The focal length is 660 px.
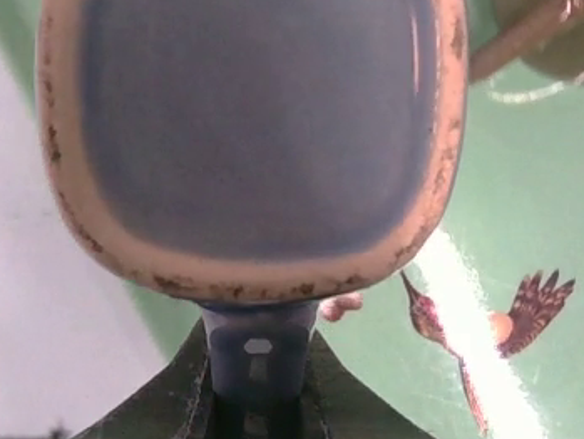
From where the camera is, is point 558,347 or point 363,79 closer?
point 363,79

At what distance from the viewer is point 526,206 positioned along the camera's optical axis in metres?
0.238

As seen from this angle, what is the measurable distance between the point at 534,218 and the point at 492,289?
0.096 ft

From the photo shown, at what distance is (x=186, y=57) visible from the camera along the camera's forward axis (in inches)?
3.12

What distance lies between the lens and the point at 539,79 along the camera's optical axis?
0.786 ft

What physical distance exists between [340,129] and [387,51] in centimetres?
1.1

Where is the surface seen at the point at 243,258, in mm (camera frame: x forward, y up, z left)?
(83, -5, 6)

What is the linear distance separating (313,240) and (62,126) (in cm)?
3.4

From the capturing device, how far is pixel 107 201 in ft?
0.264

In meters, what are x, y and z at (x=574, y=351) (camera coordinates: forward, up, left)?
(0.236, -0.047, -0.101)

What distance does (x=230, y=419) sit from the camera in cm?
10.7

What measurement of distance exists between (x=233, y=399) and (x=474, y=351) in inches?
5.97

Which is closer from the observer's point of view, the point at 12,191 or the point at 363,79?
the point at 363,79

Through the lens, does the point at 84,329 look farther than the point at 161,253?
Yes

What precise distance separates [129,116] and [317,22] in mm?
25

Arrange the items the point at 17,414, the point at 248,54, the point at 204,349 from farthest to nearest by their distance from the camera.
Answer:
the point at 17,414, the point at 204,349, the point at 248,54

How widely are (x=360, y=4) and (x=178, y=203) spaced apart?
0.107ft

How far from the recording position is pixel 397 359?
23.4 centimetres

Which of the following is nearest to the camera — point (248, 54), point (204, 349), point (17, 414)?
point (248, 54)

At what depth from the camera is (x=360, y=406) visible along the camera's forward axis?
9.1cm

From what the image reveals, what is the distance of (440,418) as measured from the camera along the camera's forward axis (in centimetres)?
23.4

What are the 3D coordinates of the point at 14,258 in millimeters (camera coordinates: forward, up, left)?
(235, -14, 102)

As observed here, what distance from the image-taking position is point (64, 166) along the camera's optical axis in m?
0.080
